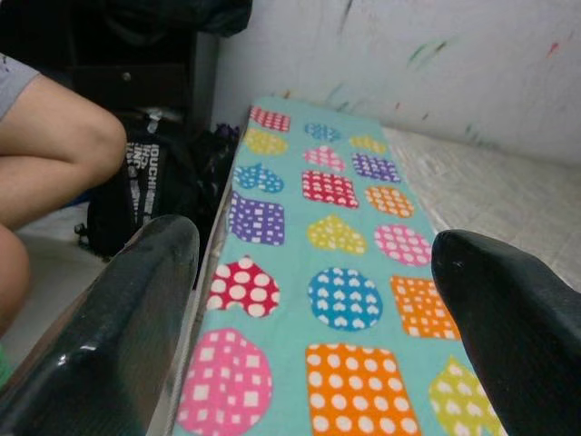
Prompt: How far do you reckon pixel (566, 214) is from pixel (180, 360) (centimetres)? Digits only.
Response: 121.2

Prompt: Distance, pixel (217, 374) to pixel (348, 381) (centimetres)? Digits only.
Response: 18.0

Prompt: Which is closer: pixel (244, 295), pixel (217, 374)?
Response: pixel (217, 374)

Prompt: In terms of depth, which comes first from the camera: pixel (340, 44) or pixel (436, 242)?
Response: pixel (436, 242)

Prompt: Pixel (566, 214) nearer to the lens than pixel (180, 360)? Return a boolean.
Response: false

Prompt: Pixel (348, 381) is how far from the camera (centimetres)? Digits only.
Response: 51.2

